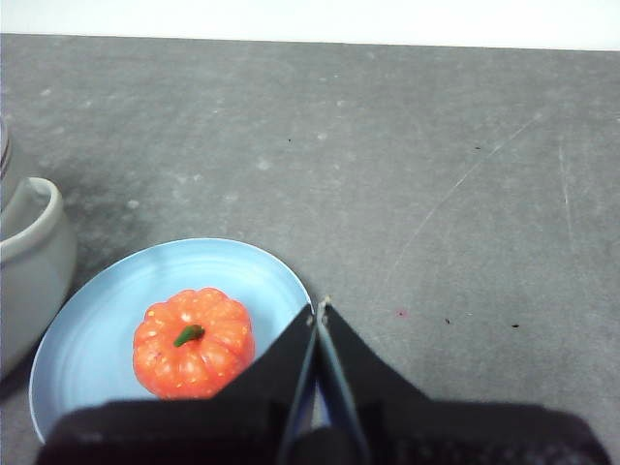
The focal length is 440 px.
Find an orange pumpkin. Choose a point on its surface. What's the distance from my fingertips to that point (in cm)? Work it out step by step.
Where the fingertips would meet: pixel (317, 315), depth ≈ 13.4 cm
Orange pumpkin: pixel (192, 339), depth ≈ 27.3 cm
Ahead = object depth − fingertip depth = 27.3 − 13.4 = 13.9 cm
Right of the fingertips ≈ -7.8 cm
Down from the fingertips ≈ 4.2 cm
Straight-line distance = √(ahead² + right² + down²) = √(13.9² + (-7.8)² + 4.2²) = 16.5 cm
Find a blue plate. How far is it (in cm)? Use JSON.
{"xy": [82, 368], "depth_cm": 32.1}
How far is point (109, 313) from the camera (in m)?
0.353
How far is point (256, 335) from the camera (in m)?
0.343
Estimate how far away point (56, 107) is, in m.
0.585
